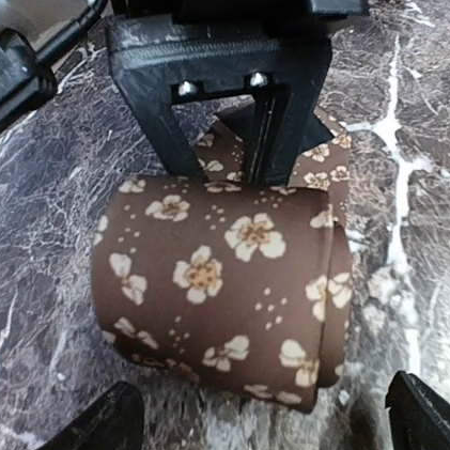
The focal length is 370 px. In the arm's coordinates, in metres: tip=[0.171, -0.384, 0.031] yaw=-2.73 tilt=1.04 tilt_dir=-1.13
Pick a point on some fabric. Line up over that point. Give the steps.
Fabric: at (220, 278)
Going straight down, the gripper lands at: (267, 399)
Offset right in the picture ≈ -0.007 m
Offset up in the picture ≈ 0.022 m
Picture right, in the arm's axes = (cos(yaw), sin(yaw)) = (cos(-2.73), sin(-2.73)) = (-0.916, -0.400)
Picture up, in the arm's axes = (-sin(yaw), cos(yaw)) = (0.400, -0.916)
Move = offset right × picture right + offset up × picture up = -0.007 × (-0.916, -0.400) + 0.022 × (0.400, -0.916) = (0.015, -0.017) m
Goal = tip + move = (0.171, -0.384) + (0.015, -0.017) = (0.186, -0.401) m
Distance to move = √(0.015² + (-0.017)²) = 0.023 m
Lined up before moving (within 0.02 m)? 0.023 ≥ 0.02, so no
